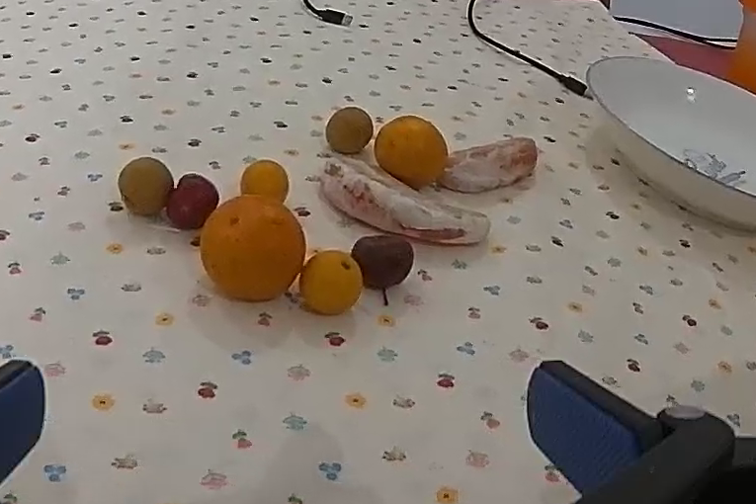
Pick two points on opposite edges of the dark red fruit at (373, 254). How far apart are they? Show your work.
Physical size ≈ 2.7 cm
Endpoints: (356, 241), (406, 278)
Apparent size = √((406 − 356)² + (278 − 241)²) = 62 px
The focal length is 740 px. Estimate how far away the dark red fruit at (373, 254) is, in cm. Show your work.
Distance = focal length × physical size ÷ apparent size = 740 × 2.7 ÷ 62 = 32.2 cm
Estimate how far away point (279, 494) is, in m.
0.220
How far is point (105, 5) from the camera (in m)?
0.571
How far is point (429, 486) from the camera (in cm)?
22.7
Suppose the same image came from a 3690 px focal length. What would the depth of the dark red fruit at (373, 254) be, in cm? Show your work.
Distance = focal length × physical size ÷ apparent size = 3690 × 2.7 ÷ 62 = 160.7 cm
